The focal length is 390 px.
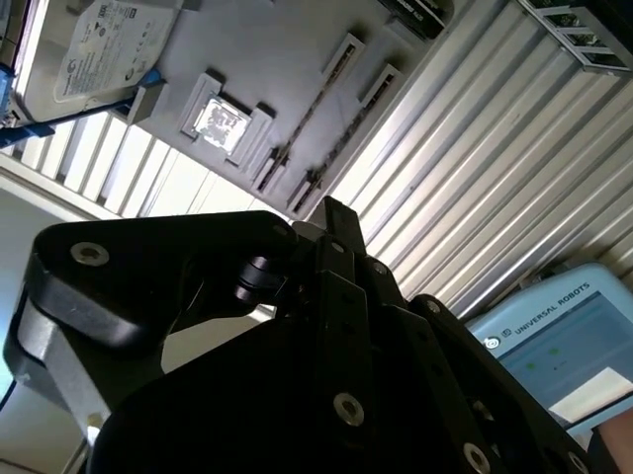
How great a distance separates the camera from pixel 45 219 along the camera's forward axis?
1.275 feet

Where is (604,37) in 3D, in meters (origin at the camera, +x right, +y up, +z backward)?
(0.137, 0.095, -0.184)

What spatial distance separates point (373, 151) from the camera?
343 millimetres

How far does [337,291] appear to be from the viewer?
93 mm

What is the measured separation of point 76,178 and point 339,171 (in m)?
0.246

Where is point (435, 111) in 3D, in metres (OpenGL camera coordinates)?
(0.100, 0.104, -0.325)

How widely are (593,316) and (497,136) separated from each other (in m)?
0.205

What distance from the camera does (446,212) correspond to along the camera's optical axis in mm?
368

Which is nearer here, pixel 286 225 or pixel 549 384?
pixel 286 225

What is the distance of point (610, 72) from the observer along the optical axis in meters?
0.281

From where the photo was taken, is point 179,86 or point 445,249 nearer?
point 179,86

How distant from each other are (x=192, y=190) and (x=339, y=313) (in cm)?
31.1

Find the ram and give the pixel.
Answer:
[308,110]

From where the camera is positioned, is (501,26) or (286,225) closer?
(286,225)

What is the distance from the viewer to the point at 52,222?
1.281 feet

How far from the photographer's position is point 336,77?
11.62 inches

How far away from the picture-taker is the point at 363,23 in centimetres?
29.0

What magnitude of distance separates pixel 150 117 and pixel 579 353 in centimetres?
47.5
